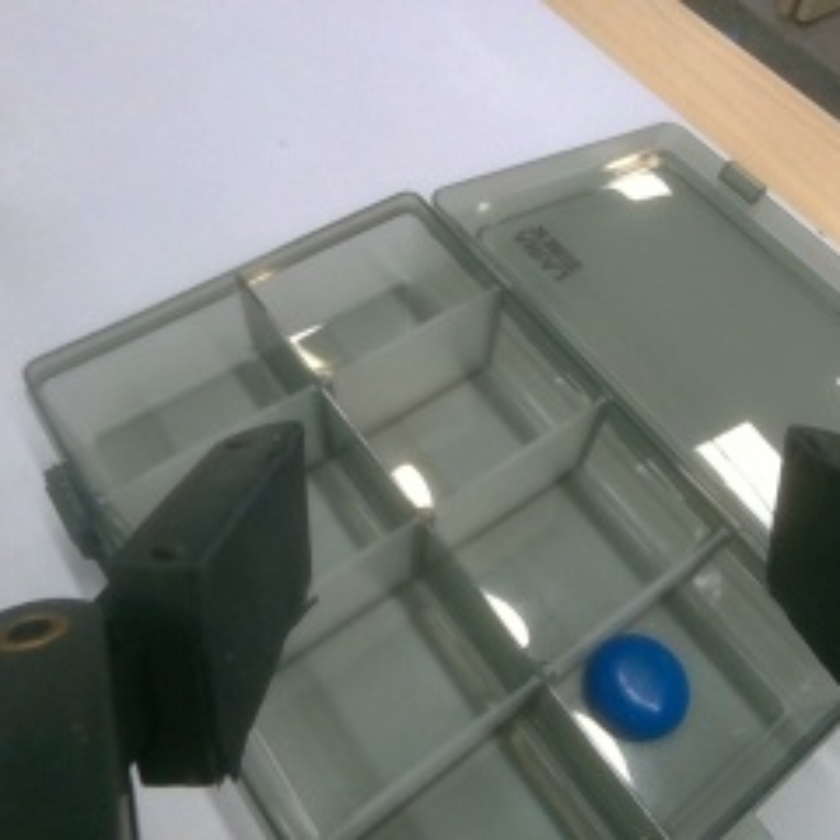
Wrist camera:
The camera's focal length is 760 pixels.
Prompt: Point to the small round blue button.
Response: <638, 684>

